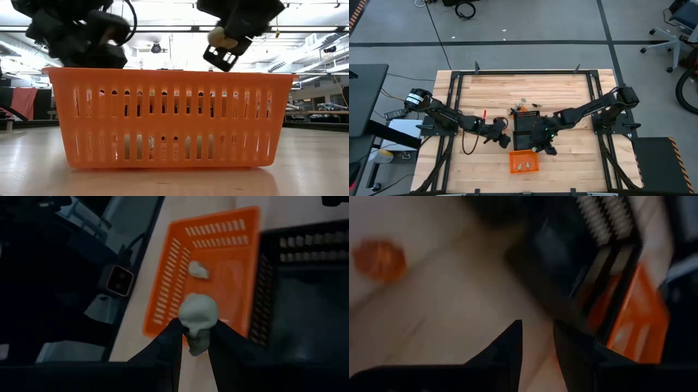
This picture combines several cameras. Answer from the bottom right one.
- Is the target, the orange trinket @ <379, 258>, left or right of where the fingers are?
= left
